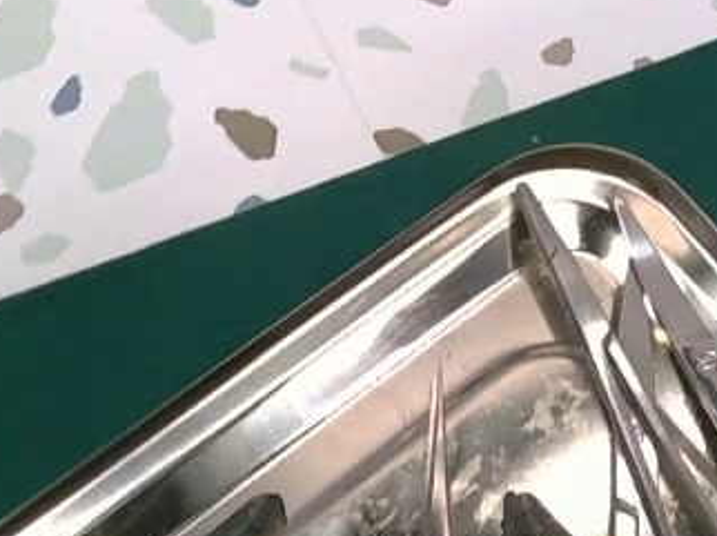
Query: Under 4 inches from the camera, the steel tray at pixel (277,405)? Return a boolean.
Result: False
Query: Please report the distance between the lens and the spot at pixel (524,268). (in inches) Number only.
Result: 8.4
Query: Is the spot at pixel (310,530) nearer than 20 inches to the camera or not? Return a boolean.
Result: True
Query: Quick one: depth of the spot at pixel (301,265), in inches? Number only.
Result: 8.5
